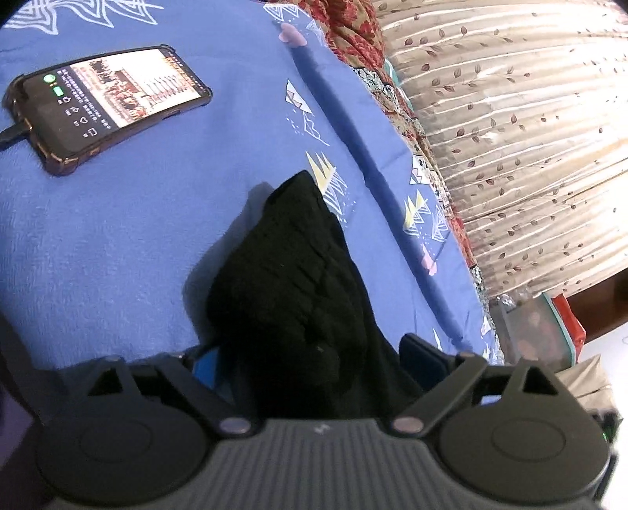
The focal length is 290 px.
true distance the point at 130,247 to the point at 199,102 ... 14.2 centimetres.
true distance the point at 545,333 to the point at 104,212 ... 164.4 centimetres.
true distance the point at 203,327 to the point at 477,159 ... 145.2 centimetres.
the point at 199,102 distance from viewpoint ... 18.7 centimetres.
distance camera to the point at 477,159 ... 120.1 centimetres.
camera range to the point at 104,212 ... 10.5 centimetres.
